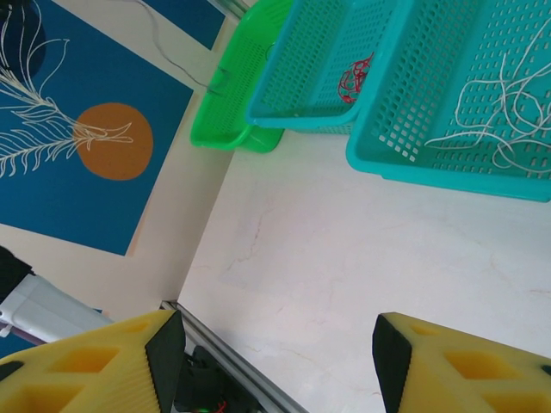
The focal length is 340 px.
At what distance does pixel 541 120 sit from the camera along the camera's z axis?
0.34 metres

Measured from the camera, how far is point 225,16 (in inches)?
32.46

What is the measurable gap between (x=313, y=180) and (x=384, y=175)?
0.23 metres

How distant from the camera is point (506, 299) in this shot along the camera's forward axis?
12.25 inches

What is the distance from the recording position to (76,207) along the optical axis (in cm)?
67.2

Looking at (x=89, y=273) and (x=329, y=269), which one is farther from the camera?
(x=89, y=273)

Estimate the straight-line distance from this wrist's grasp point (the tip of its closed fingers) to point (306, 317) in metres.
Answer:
0.40

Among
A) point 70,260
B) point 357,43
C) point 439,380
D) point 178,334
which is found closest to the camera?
point 439,380

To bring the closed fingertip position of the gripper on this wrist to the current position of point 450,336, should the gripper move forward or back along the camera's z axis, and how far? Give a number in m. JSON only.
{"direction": "back", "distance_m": 0.019}

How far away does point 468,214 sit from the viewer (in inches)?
14.29

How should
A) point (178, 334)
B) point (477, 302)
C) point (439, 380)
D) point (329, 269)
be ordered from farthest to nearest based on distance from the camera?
point (329, 269)
point (477, 302)
point (178, 334)
point (439, 380)

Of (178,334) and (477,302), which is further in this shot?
(477,302)

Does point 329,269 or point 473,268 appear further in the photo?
point 329,269

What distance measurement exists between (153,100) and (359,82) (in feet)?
1.47

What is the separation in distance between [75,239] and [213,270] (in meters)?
0.29

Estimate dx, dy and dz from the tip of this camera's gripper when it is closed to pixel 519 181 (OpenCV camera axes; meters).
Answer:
(0.178, -0.052, 0.150)

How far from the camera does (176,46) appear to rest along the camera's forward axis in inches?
29.88

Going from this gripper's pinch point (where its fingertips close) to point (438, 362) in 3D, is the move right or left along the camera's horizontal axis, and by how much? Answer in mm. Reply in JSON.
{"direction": "right", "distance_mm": 31}

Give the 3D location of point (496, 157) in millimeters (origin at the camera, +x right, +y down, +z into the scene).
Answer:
(237, -53, 356)

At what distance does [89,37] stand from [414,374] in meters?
0.79

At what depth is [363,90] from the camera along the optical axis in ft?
1.31

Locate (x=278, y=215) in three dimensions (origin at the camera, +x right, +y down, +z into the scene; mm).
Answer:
(8, 16, 602)

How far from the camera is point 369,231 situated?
44.8 centimetres

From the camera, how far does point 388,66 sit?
1.265 feet

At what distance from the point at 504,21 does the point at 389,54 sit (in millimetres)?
156

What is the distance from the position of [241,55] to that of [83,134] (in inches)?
15.97

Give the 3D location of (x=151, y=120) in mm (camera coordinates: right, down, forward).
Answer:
(-270, -189, 742)
